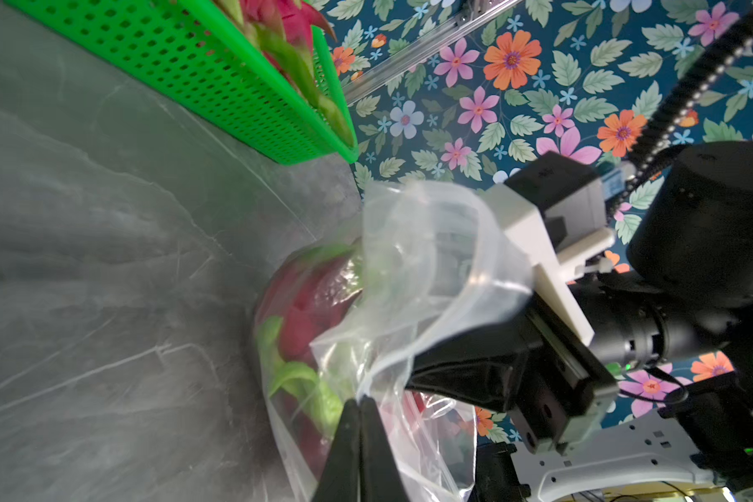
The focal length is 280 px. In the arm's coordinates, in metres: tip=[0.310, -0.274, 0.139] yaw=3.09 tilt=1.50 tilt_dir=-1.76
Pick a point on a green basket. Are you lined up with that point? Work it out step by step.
Green basket: at (172, 42)
Spot straight below the gripper: (123, 481)
Gap right in the image ~ -0.142 m, after correcting for the viewing angle (in raw pixels, the point is right of the landing spot)
Gap up in the image ~ 0.173 m
Image right, in the arm's axes = (cos(yaw), sin(yaw)) = (cos(3.09), sin(3.09)) = (-0.999, 0.052)
Image up, in the arm's axes = (-sin(yaw), cos(yaw)) = (-0.052, -0.999)
Move = gap right * image right + gap up * image up = -0.142 * (-0.999, 0.052) + 0.173 * (-0.052, -0.999) = (0.133, -0.180) m
Target = tip + move = (0.310, -0.274) + (0.133, -0.180) = (0.443, -0.454) m
Distance to move = sqrt(0.133**2 + (-0.180)**2) = 0.224 m
Lined up (within 0.02 m)? 0.224 >= 0.02, so no
